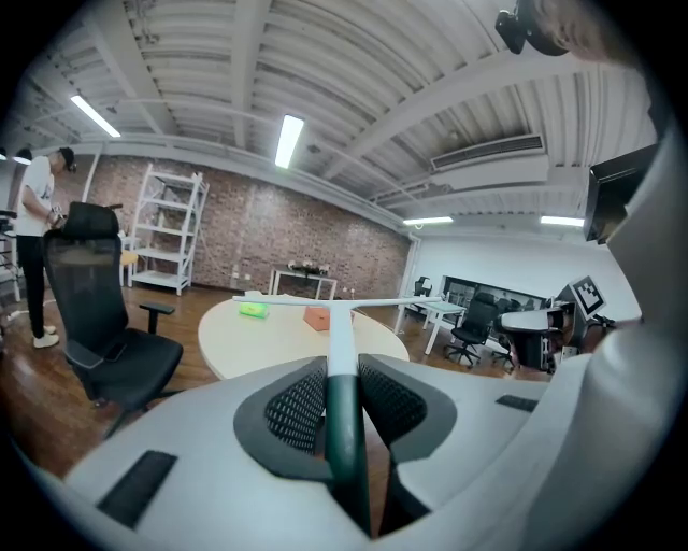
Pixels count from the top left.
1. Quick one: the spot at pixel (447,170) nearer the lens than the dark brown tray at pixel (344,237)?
not in the image
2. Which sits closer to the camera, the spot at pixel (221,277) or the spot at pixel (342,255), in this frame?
the spot at pixel (221,277)
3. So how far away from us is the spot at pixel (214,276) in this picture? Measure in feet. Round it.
9 ft
